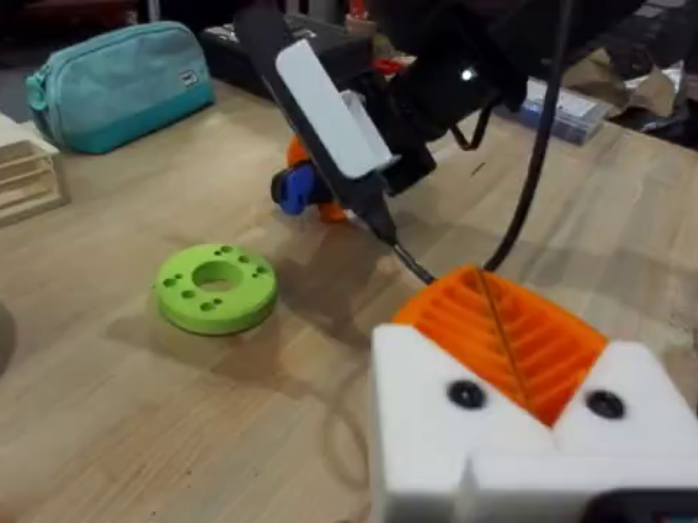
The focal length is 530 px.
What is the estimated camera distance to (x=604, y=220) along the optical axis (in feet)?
1.962

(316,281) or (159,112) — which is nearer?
(316,281)

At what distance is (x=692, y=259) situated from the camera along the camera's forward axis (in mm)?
558

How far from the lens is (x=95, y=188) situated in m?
0.507

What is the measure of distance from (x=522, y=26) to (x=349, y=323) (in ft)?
0.781

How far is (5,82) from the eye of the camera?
1324 mm

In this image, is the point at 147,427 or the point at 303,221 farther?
the point at 303,221

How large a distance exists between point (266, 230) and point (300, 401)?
0.195 m

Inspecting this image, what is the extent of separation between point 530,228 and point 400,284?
0.188 meters

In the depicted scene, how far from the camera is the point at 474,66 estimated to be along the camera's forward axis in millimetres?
366

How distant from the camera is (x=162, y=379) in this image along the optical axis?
0.341m

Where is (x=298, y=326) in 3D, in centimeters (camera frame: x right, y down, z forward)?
(-3.8, 4.9, 39.7)

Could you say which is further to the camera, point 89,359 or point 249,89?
point 249,89

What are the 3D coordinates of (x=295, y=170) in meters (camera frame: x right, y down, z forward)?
(-0.048, -0.082, 0.478)

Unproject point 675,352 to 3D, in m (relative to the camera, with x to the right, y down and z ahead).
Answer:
(0.268, 0.075, 0.434)

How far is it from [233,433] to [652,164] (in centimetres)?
69.8

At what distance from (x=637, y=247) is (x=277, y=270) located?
0.385 m

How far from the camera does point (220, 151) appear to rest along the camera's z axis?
0.598 meters

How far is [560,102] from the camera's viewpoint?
0.794 meters

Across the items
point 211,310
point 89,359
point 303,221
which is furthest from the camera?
point 303,221

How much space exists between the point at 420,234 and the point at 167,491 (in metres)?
0.328

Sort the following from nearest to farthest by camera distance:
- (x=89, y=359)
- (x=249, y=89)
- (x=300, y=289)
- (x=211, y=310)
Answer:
(x=89, y=359) < (x=211, y=310) < (x=300, y=289) < (x=249, y=89)

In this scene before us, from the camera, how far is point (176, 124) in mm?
639
